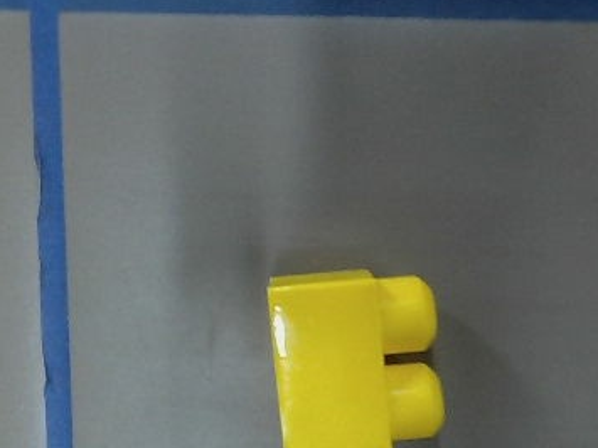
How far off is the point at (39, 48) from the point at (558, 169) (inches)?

roughly 7.5 in

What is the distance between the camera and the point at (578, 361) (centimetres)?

roughly 28.7 cm

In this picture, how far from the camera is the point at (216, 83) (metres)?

roughly 0.285 m

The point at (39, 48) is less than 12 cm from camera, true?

no

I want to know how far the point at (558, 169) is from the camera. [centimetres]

roughly 28.4 cm

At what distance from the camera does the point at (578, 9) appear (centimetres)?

roughly 28.1 cm

